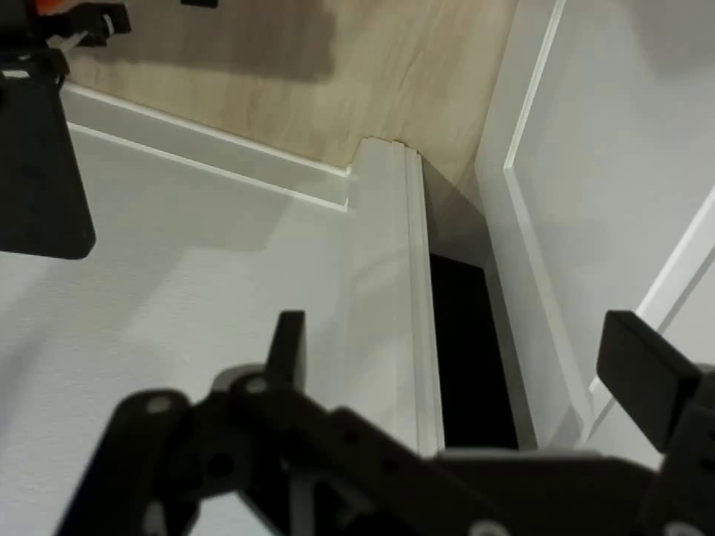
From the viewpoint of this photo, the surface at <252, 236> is 115.1cm away.
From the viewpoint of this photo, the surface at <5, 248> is 51.0cm away.
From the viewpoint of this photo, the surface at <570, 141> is 79.7cm away.
